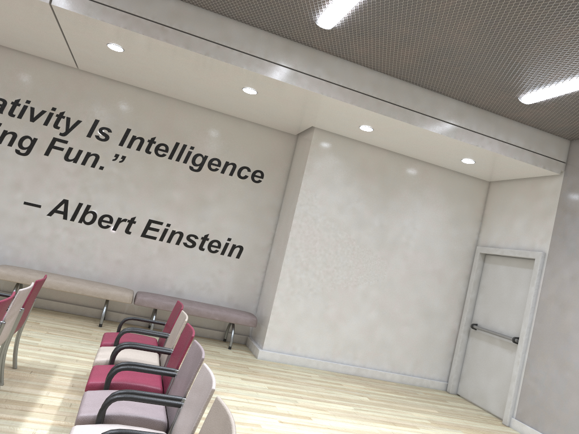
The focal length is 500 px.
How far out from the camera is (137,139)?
7623mm

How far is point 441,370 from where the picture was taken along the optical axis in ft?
26.7

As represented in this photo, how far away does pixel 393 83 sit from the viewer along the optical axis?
619cm

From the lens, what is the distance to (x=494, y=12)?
14.1 feet

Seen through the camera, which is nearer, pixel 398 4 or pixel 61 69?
pixel 398 4

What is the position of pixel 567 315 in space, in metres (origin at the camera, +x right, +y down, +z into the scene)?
(3.50, 1.23, 6.32)

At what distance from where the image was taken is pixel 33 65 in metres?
7.22

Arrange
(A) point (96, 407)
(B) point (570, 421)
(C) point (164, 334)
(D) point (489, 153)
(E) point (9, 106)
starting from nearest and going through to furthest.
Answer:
(A) point (96, 407), (C) point (164, 334), (B) point (570, 421), (D) point (489, 153), (E) point (9, 106)

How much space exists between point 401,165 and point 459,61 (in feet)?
8.91

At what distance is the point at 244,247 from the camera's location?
8094 mm

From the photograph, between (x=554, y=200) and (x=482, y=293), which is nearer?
(x=554, y=200)

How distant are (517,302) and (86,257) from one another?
6327 millimetres

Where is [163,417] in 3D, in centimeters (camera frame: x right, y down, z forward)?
(-74, 118, 294)

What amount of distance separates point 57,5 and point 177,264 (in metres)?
3.98

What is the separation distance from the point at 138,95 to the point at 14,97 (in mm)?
1691

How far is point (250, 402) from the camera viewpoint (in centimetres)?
520

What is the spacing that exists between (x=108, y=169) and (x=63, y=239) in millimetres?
1215

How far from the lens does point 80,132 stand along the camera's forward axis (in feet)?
24.3

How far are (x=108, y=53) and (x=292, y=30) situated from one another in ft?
7.88

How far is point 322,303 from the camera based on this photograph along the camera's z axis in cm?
757

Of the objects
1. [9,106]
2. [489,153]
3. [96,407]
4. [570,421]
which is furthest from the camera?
[9,106]

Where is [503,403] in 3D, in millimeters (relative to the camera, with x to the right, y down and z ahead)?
(3001, 2606, 7032)

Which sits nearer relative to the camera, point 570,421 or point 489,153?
point 570,421
